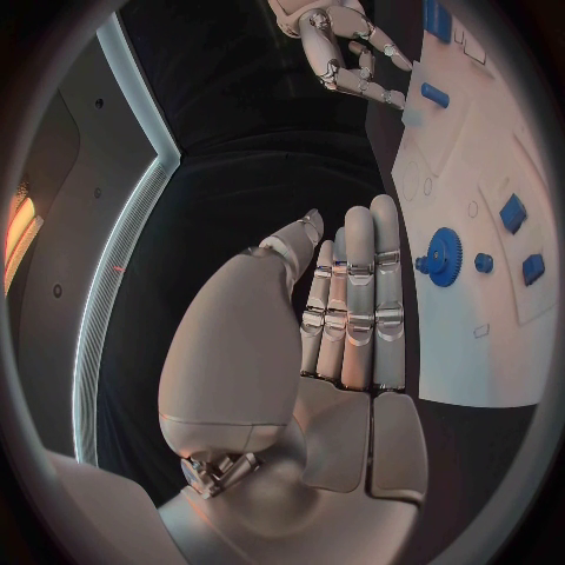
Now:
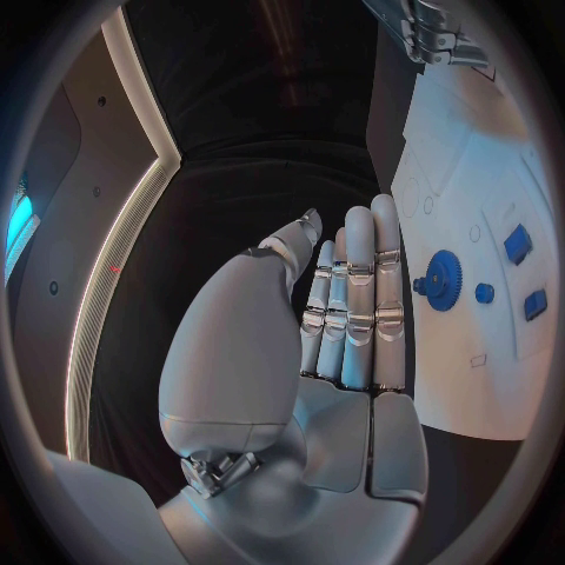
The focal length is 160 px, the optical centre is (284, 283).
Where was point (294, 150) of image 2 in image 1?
[294, 141]
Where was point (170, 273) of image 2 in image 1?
[173, 269]
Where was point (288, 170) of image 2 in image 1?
[289, 161]
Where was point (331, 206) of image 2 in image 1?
[332, 195]
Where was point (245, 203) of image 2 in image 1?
[246, 195]
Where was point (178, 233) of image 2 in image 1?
[180, 229]
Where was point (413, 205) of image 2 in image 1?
[413, 188]
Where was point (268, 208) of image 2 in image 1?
[270, 200]
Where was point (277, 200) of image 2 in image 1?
[278, 191]
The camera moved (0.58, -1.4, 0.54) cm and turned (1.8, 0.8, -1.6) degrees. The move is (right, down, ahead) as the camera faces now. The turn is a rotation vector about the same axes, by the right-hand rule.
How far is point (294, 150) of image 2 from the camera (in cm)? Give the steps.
In image 1: (294, 141)
Lens distortion: too large to triangulate
Depth by eye ≈ 87.9 cm
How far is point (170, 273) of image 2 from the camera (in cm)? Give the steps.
In image 1: (173, 269)
Lens distortion: too large to triangulate
Depth by eye ≈ 81.3 cm
